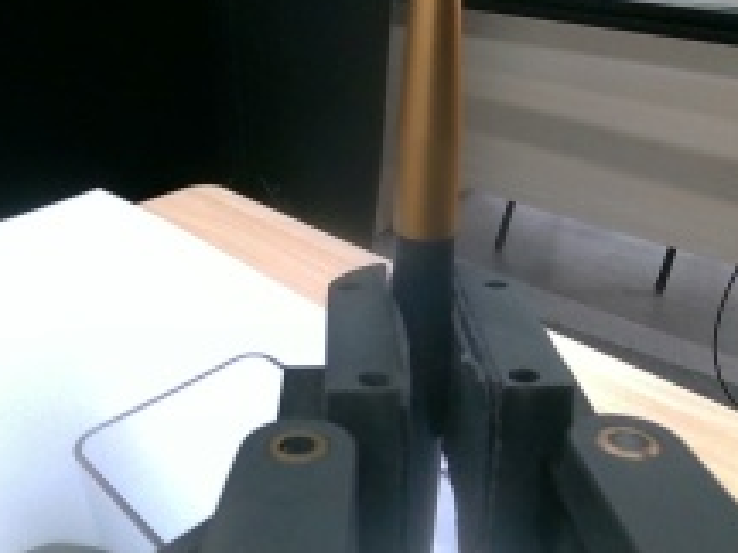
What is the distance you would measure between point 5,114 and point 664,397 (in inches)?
50.16

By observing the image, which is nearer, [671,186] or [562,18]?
[562,18]

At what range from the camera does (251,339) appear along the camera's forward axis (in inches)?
15.80

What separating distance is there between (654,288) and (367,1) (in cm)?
99.5

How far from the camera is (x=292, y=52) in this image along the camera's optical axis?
1428 mm

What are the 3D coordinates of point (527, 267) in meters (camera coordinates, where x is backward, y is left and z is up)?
(-1.905, -0.404, 0.022)

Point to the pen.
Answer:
(432, 131)

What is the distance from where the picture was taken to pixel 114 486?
175mm

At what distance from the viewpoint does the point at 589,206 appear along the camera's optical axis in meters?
1.528

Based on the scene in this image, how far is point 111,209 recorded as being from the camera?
55.1 centimetres

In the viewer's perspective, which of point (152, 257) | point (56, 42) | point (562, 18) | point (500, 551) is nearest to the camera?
point (500, 551)

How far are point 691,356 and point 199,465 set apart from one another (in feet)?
4.970

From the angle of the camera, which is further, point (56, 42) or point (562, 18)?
point (56, 42)

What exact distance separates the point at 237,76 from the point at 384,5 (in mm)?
452

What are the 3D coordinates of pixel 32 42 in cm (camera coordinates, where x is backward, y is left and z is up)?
(-132.3, 60.8, 42.3)

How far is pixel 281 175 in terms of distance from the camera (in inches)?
62.64

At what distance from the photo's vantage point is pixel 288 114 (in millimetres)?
1500

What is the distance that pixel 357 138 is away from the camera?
1390mm
